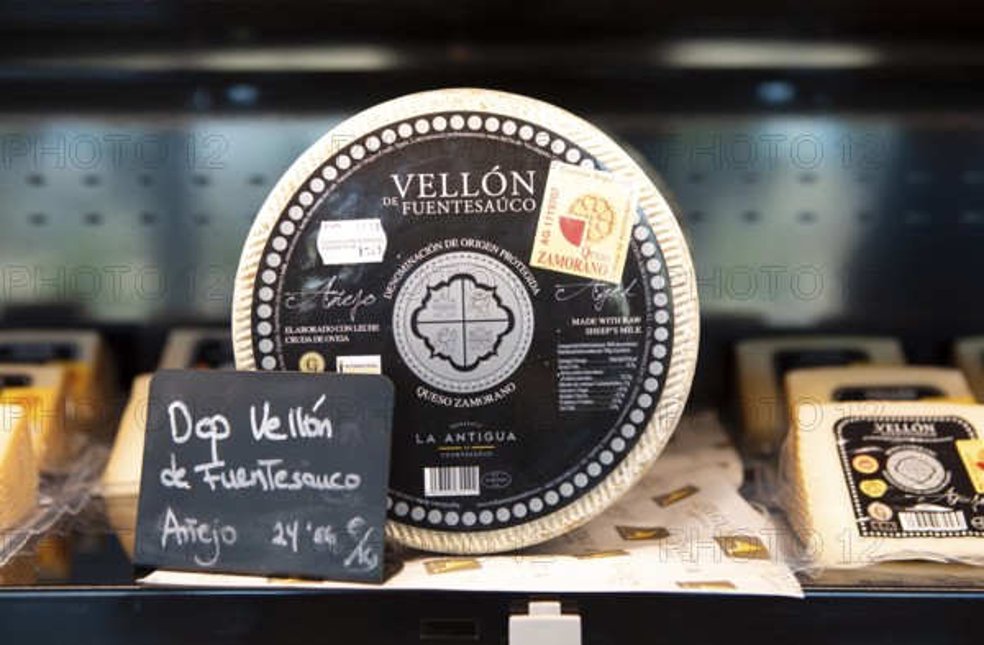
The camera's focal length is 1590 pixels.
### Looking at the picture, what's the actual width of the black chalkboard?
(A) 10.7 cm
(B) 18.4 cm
A

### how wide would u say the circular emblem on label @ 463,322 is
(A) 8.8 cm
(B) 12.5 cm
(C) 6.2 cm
C

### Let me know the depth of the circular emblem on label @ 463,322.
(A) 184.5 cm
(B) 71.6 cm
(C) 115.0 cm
B

